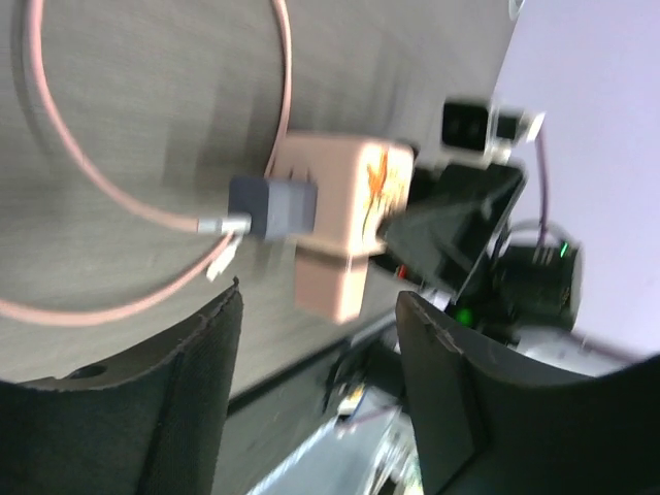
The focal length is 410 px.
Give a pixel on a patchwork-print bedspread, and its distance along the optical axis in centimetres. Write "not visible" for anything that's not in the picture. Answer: not visible
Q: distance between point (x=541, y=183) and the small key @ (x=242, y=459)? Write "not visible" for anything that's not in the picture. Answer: not visible
Which of these two is further from the camera: point (x=211, y=235), the small grey plug @ (x=277, y=203)? Write "not visible" for anything that's not in the picture. Answer: point (x=211, y=235)
